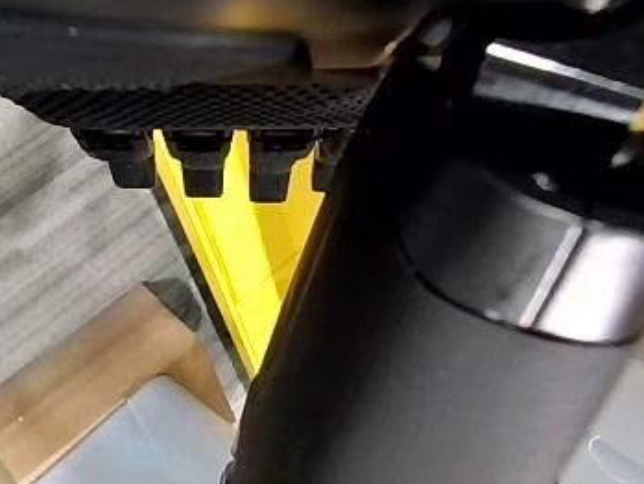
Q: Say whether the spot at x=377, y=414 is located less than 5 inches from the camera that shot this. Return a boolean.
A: True
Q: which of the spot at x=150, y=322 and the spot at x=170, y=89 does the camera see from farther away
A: spot at x=150, y=322
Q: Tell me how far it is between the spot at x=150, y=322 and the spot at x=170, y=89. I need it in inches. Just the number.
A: 31.6
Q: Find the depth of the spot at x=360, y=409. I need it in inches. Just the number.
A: 2.6
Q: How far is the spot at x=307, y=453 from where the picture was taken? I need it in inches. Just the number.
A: 2.8
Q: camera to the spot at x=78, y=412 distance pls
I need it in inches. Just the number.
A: 29.8
